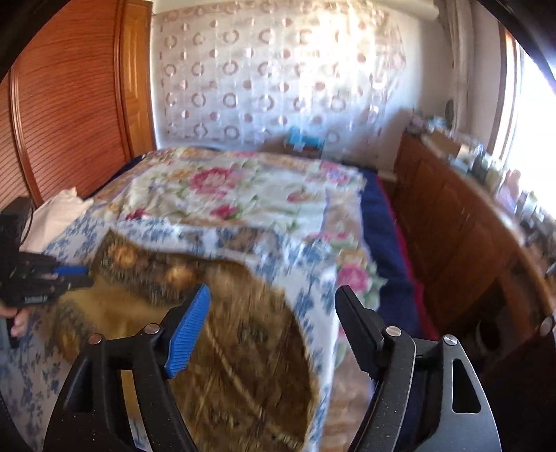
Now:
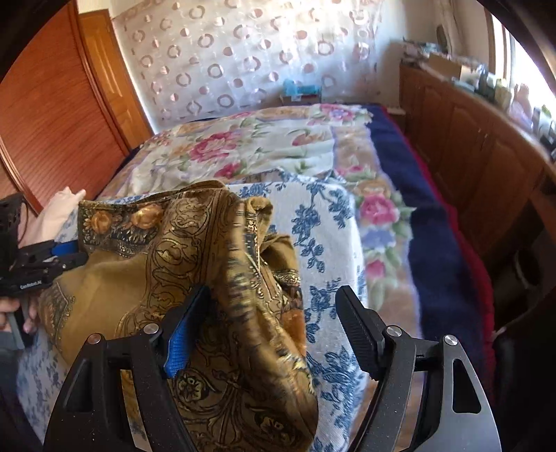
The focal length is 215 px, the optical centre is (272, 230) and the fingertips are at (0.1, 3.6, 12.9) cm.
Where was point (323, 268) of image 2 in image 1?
[311, 342]
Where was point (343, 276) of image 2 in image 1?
[324, 349]
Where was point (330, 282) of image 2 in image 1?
[316, 351]
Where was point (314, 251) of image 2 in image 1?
[307, 329]
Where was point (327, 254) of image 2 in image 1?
[316, 333]
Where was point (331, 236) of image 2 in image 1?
[321, 320]
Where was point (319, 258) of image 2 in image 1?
[310, 335]
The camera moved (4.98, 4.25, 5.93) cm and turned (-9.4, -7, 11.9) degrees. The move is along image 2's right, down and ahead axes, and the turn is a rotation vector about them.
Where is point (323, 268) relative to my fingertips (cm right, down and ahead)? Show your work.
In image 1: (311, 342)
Lens distortion: too large to triangulate
Estimated depth ≈ 14.6 cm
Right of the camera ≈ 3.6 cm
Down from the camera ≈ 2.7 cm
Offset = (right, down, depth) − fingertips = (3.6, 2.7, 14.6) − (0.1, 3.6, 12.9) = (3.5, -0.9, 1.7) cm
Is that point where the fingertips would close? no
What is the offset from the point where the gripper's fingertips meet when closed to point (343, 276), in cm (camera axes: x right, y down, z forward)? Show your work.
In image 1: (324, 349)
Lens distortion: too large to triangulate
Estimated depth ≈ 13.9 cm
Right of the camera ≈ 4.9 cm
Down from the camera ≈ 3.2 cm
Offset = (right, down, depth) − fingertips = (4.9, 3.2, 13.9) − (0.1, 3.6, 12.9) = (4.8, -0.4, 1.0) cm
Is that point where the fingertips would close? maybe
